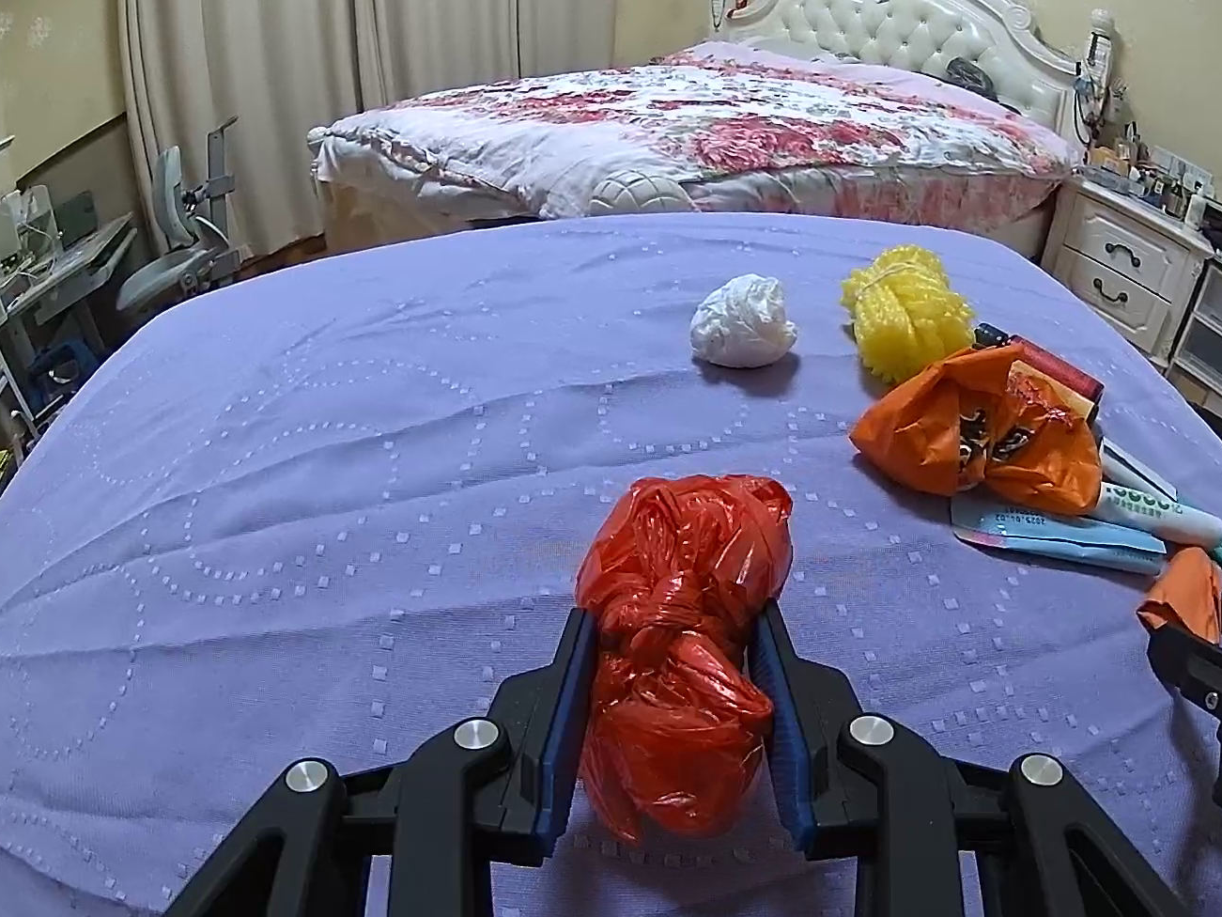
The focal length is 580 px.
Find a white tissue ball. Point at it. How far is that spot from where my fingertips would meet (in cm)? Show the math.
Where the fingertips would meet: pixel (670, 631), depth ≈ 13.1 cm
White tissue ball: pixel (744, 318), depth ≈ 22.3 cm
Ahead = object depth - fingertip depth = 22.3 - 13.1 = 9.2 cm
Right of the fingertips ≈ 2.9 cm
Down from the fingertips ≈ -10.0 cm
Straight-line distance = √(ahead² + right² + down²) = √(9.2² + 2.9² + (-10.0)²) = 13.9 cm
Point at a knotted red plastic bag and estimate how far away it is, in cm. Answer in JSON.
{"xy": [683, 677], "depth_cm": 9.7}
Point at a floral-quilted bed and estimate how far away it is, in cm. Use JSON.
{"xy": [690, 123], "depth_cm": 63.2}
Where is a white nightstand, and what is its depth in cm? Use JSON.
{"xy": [1123, 263], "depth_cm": 125.3}
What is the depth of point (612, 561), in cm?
11.4
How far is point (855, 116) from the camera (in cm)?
89.3
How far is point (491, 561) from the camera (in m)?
0.166
